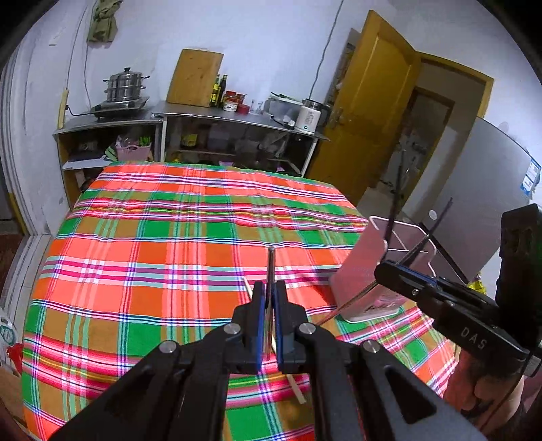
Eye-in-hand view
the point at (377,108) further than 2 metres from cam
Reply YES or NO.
NO.
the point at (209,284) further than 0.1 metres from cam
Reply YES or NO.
YES.
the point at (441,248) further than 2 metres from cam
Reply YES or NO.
NO.
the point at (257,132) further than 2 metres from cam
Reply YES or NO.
NO.
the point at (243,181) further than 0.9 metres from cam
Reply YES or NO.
NO.
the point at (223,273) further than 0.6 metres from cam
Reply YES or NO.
NO.
